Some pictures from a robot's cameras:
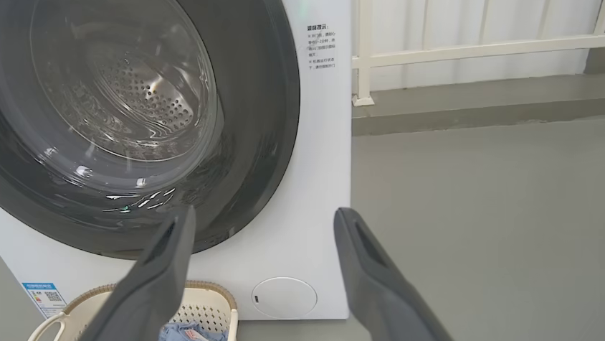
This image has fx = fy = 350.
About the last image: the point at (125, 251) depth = 47.0 centimeters
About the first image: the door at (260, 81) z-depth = 34.5 centimeters
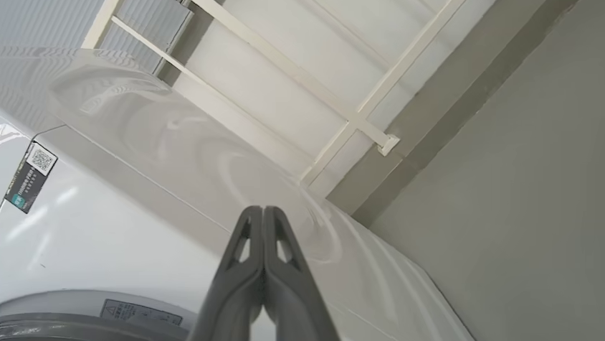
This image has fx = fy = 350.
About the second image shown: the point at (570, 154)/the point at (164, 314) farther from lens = the point at (570, 154)
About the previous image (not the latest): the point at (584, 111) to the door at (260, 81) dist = 124.8 centimeters
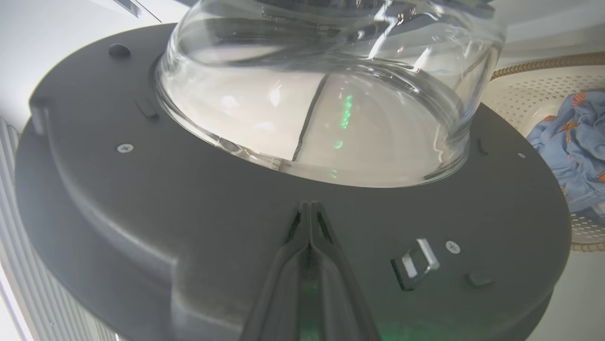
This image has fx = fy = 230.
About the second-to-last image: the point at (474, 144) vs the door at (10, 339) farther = the point at (474, 144)
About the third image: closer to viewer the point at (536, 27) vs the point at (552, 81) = the point at (536, 27)
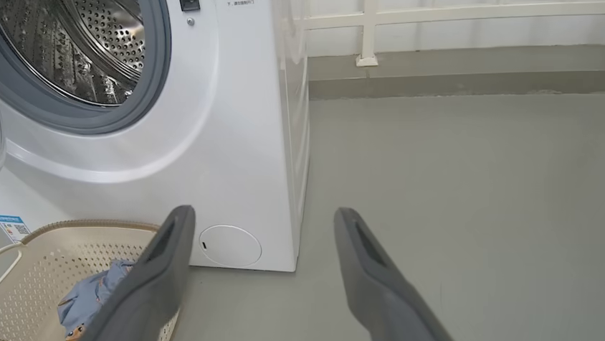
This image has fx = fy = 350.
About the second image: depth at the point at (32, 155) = 25.3 centimeters
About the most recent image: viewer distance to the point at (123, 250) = 57.3 centimeters
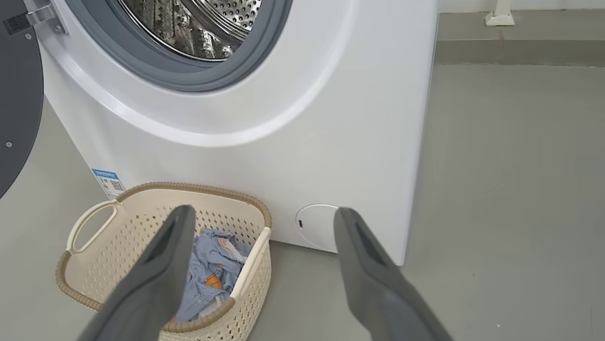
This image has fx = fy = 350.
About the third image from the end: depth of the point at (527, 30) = 26.9 centimeters
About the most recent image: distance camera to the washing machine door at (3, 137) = 40.4 centimeters
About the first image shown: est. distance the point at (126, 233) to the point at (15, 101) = 22.1 centimeters
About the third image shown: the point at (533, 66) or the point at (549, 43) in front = the point at (549, 43)
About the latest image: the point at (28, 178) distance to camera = 81.3 centimeters
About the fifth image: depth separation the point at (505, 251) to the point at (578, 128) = 20.1 centimeters
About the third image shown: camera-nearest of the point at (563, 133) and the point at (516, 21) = the point at (516, 21)
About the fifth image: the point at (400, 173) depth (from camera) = 41.9 centimeters
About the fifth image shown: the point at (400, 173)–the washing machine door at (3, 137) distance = 49.3 centimeters
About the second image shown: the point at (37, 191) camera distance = 25.9 centimeters
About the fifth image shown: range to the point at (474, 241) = 58.1 centimeters
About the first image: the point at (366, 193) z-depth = 93.0 centimeters
